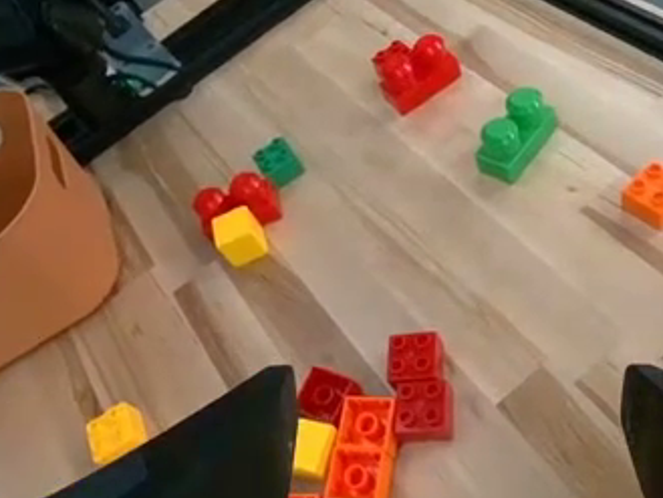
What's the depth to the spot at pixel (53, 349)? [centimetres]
55.9 centimetres, roughly.
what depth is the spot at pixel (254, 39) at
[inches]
I'd estimate 27.7 inches.
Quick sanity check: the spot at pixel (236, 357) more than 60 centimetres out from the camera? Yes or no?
No.
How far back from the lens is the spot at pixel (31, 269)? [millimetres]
Approximately 505 millimetres.
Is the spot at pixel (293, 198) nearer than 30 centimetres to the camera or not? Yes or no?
No.
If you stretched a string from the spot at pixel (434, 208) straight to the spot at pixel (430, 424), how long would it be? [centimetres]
Estimated: 17.5 centimetres.
